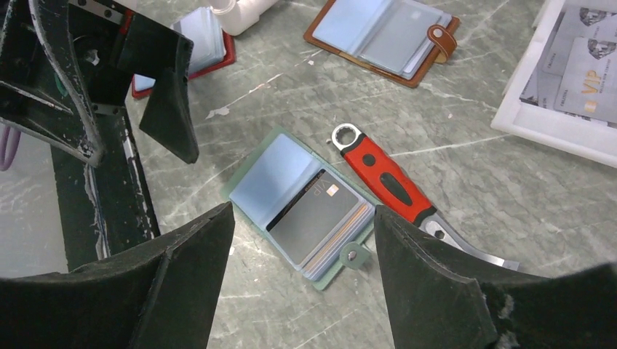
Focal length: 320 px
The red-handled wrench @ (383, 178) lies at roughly 310 mm from the camera.
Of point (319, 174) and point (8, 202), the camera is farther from point (8, 202).
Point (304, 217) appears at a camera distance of 312 mm.
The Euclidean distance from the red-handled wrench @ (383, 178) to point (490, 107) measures 136 mm.
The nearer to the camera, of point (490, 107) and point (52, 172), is point (490, 107).
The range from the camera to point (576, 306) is 38 mm.
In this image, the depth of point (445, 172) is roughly 313 mm.
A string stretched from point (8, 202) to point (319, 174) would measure 451 mm.
